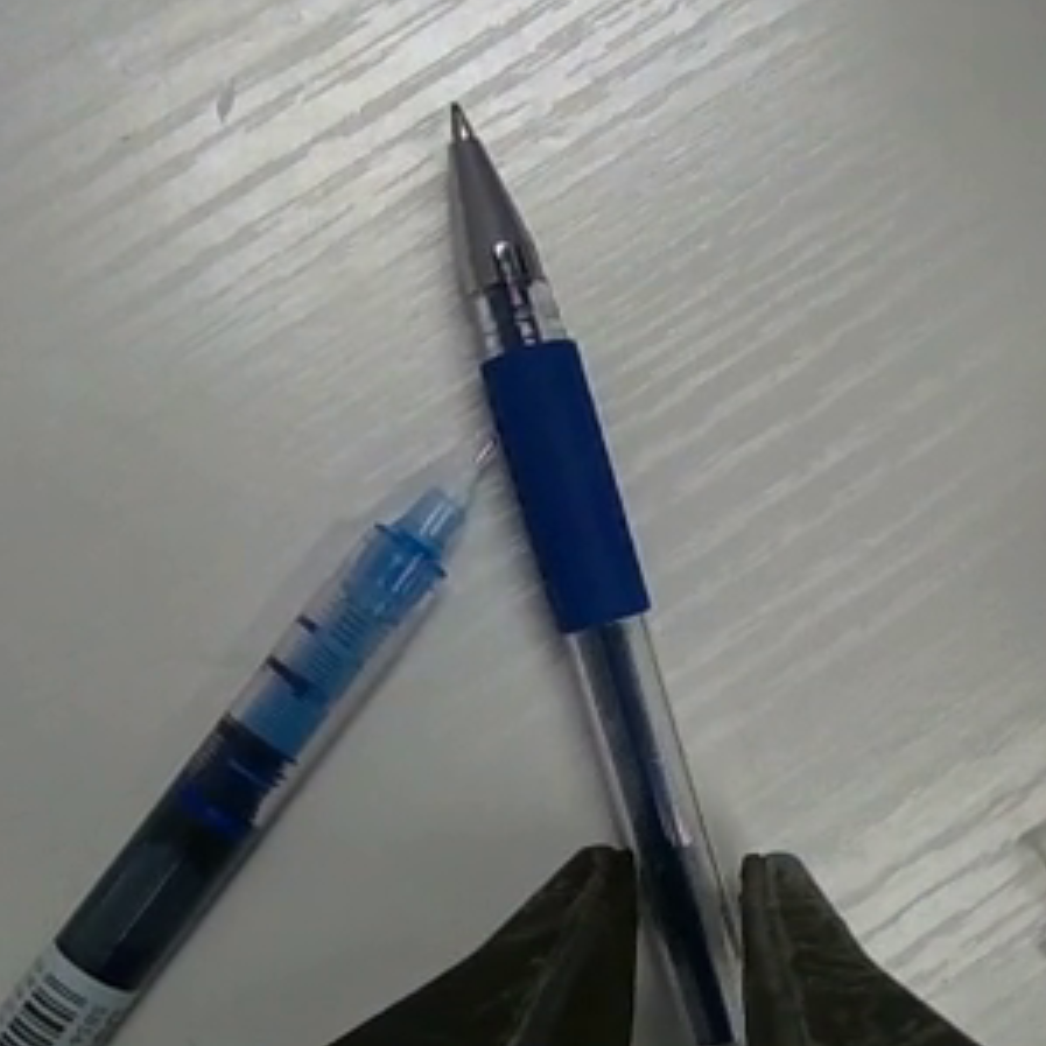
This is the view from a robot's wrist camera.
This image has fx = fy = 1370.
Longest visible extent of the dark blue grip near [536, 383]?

It's 2.9 centimetres long.

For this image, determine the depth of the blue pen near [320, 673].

I'd say 13.6 centimetres.

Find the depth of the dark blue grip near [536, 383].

13.9 centimetres or so.

